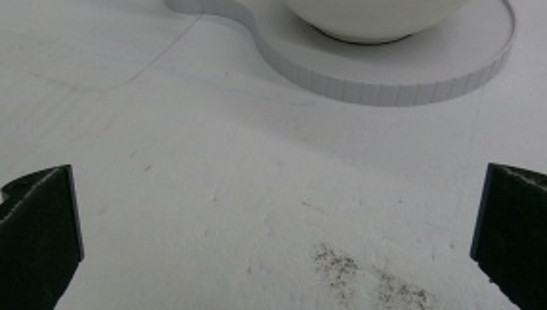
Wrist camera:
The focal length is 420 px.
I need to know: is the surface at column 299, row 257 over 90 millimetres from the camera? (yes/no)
yes
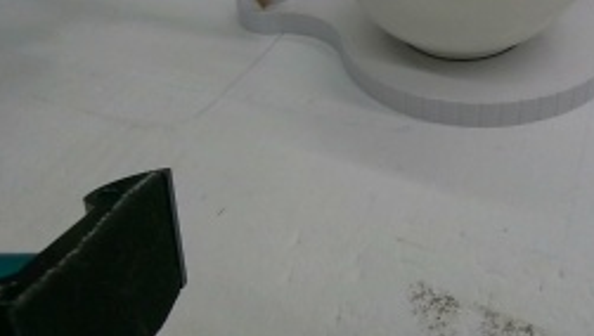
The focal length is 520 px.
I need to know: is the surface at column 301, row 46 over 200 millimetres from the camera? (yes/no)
yes
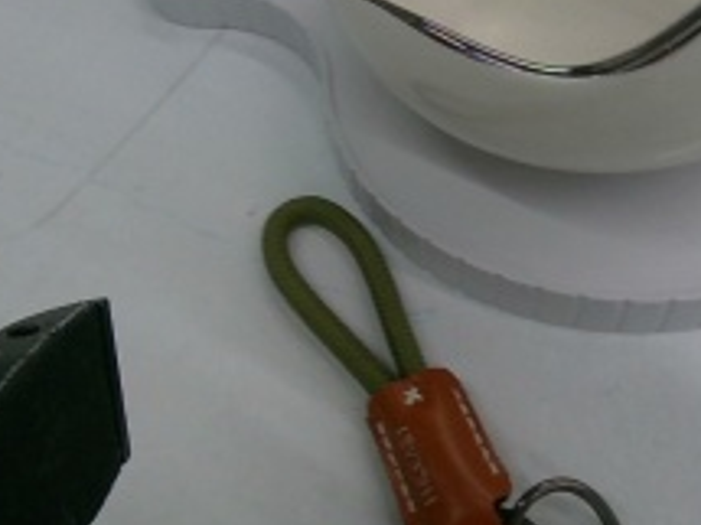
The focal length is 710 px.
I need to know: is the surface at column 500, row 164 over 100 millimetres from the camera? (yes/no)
yes
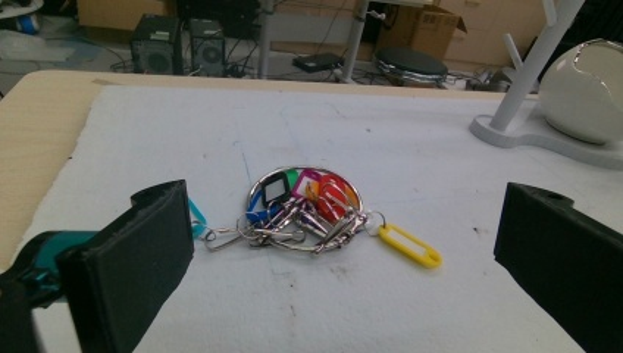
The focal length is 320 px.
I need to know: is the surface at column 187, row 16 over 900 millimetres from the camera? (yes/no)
yes
